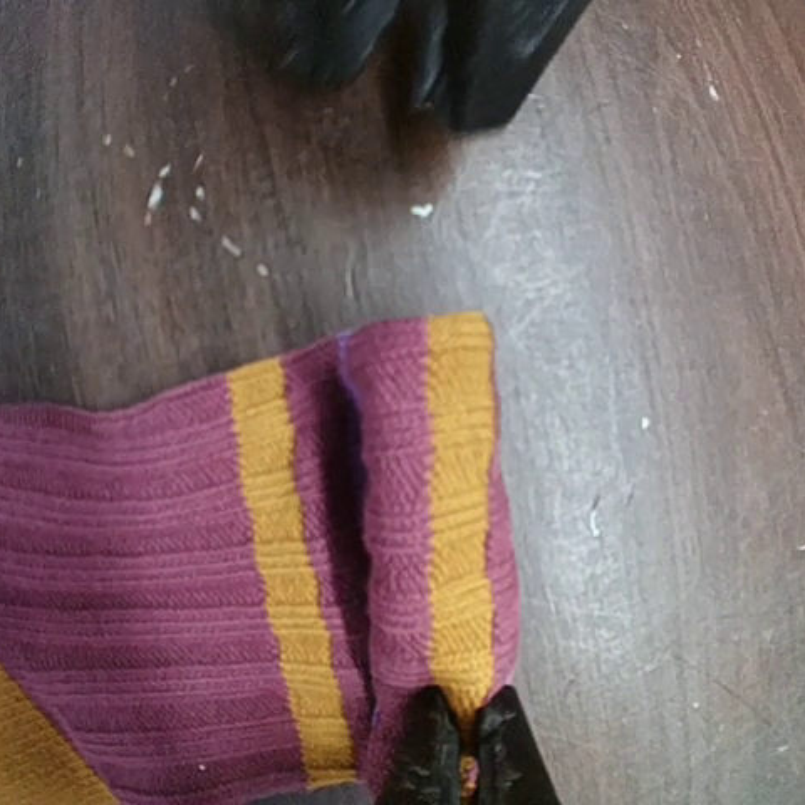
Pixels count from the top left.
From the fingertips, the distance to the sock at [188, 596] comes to 2.1 in.
